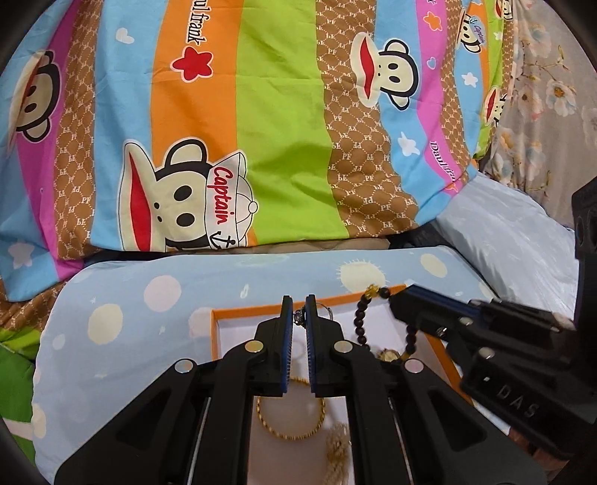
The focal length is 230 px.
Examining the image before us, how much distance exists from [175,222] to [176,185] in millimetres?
50

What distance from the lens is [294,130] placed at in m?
0.32

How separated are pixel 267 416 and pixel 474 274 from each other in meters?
0.38

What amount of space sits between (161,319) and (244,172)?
225 mm

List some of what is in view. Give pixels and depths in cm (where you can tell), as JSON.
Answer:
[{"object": "striped bedsheet", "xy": [280, 131], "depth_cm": 31.7}, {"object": "gold chain bangle", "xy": [291, 422]}, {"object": "stone", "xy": [300, 316]}, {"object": "orange-rimmed tray", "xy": [220, 336], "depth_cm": 19.3}, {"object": "spotted blue pillow", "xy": [123, 299], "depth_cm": 19.9}]

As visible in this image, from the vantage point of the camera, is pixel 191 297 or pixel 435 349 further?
pixel 191 297

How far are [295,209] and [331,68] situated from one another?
274mm

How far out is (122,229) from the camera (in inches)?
10.27

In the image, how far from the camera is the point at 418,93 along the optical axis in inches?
16.19

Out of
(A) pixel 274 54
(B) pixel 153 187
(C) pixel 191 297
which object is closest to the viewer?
(C) pixel 191 297

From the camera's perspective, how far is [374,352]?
0.655 ft

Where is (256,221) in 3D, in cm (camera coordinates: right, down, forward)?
(-6.2, -3.1, 33.9)

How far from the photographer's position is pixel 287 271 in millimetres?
275

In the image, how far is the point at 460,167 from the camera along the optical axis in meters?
0.48

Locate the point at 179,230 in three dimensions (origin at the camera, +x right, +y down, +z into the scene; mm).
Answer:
(-161, -17, 282)

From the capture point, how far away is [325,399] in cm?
16.1

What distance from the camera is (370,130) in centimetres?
37.6

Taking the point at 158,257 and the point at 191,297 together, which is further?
the point at 158,257
